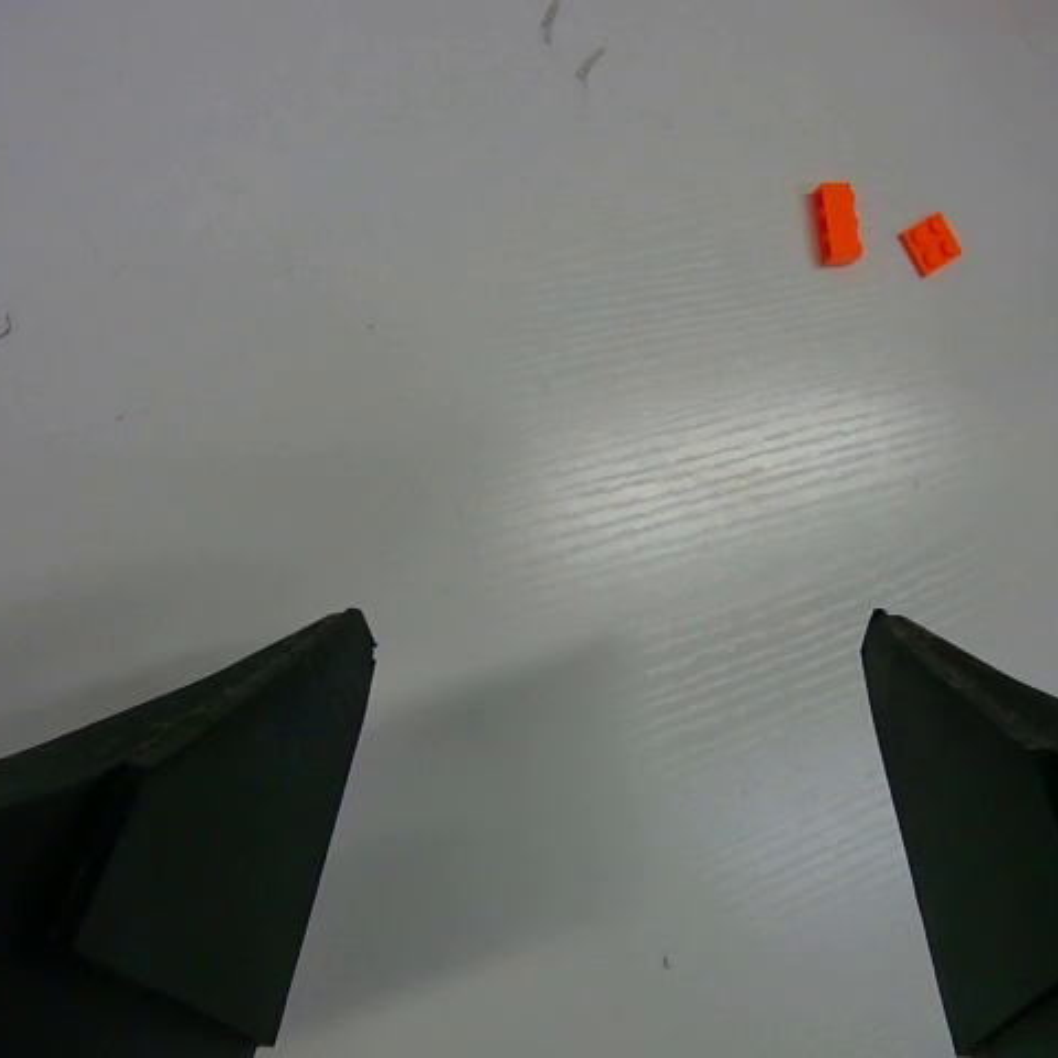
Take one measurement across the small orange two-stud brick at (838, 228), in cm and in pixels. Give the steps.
Actual size ≈ 2.5 cm
Endpoints: (833, 182), (842, 264)
Size in pixels = √((842 - 833)² + (264 - 182)²) = 82 px
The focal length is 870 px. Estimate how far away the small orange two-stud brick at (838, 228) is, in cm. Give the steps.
Distance from the camera = focal length × actual size / size in pixels = 870 × 2.5 / 82 = 26.5 cm
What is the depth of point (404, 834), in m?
0.23
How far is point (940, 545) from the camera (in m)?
0.27
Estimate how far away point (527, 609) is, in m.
0.24
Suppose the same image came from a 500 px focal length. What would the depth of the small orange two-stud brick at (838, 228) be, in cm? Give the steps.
Distance from the camera = focal length × actual size / size in pixels = 500 × 2.5 / 82 = 15.2 cm
